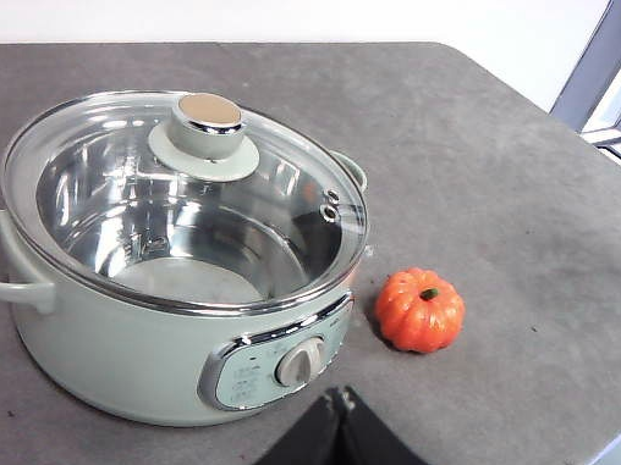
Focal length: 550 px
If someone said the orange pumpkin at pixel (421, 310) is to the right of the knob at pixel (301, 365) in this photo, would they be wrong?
no
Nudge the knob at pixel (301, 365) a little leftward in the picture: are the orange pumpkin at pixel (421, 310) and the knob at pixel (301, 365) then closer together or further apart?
further apart
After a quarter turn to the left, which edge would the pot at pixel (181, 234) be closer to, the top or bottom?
bottom
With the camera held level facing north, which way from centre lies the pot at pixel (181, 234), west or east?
west
